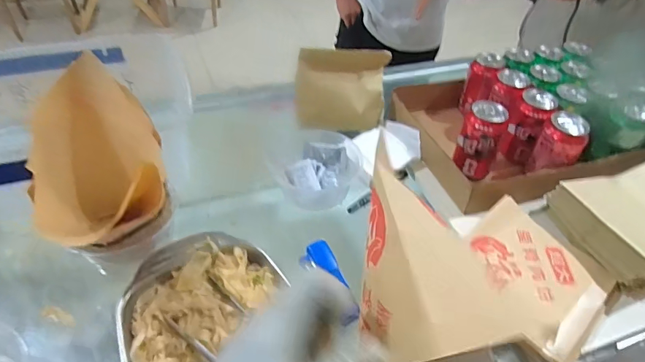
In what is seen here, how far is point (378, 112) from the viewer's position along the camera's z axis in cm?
76.4

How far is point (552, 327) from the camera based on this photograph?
1.588ft

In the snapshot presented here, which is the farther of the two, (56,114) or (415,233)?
(56,114)

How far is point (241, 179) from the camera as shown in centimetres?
96.2

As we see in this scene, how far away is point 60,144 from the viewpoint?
0.486m

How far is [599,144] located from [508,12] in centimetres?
64.8

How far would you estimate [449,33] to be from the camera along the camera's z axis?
131.3 cm

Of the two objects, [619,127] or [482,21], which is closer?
[619,127]

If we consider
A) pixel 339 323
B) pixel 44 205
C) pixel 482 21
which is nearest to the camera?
pixel 339 323

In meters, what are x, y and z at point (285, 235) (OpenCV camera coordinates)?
(-0.086, 0.126, 1.005)

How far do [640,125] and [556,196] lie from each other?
0.193 meters

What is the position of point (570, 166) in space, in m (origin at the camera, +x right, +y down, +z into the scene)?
(0.368, -0.022, 0.626)

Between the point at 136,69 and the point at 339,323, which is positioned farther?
the point at 136,69

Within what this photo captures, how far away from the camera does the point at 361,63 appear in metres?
0.743

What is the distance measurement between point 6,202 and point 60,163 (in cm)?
20.2

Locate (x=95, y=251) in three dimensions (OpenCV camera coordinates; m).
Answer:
(-0.245, 0.076, 0.476)

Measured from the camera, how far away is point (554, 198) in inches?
24.09

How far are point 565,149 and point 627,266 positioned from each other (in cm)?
18.3

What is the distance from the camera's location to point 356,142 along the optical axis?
72.1cm

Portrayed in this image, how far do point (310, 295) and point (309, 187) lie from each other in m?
0.390

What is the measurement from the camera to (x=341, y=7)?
1.360 meters

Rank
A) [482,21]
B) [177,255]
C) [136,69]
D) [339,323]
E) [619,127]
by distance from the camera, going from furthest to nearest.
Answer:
[482,21] → [136,69] → [619,127] → [177,255] → [339,323]

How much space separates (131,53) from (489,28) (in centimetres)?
96.7
